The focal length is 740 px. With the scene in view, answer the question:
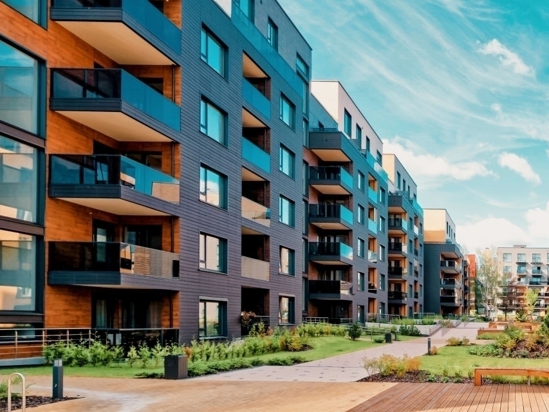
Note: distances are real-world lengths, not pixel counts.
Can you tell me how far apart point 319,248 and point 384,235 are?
2117cm

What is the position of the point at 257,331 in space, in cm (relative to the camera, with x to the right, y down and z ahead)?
(-83, 604, 3546)

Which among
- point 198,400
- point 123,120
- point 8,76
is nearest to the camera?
point 198,400

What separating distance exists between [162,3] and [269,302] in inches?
655

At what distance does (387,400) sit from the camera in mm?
13930

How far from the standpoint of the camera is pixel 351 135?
63520 mm

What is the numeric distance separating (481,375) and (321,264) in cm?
3970

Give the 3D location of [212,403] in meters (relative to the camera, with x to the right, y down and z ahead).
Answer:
(-1.15, 3.67, 13.73)

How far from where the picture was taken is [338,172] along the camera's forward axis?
178 ft

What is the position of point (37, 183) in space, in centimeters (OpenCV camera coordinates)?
(-740, -71, 2302)

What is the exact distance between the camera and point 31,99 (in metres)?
22.8

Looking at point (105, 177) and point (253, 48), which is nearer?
point (105, 177)

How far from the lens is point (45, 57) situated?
23.3 metres

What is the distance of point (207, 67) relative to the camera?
31.0m

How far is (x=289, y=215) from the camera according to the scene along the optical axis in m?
42.7

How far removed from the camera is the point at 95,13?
24.1 metres

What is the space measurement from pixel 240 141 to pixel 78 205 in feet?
37.3

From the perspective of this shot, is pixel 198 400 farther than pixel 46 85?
No

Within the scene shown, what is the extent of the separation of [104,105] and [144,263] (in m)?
5.53

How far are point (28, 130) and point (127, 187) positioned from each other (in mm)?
3740

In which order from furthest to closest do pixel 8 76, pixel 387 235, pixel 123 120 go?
pixel 387 235, pixel 123 120, pixel 8 76

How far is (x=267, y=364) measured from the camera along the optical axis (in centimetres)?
2412

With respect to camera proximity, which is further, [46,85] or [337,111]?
[337,111]
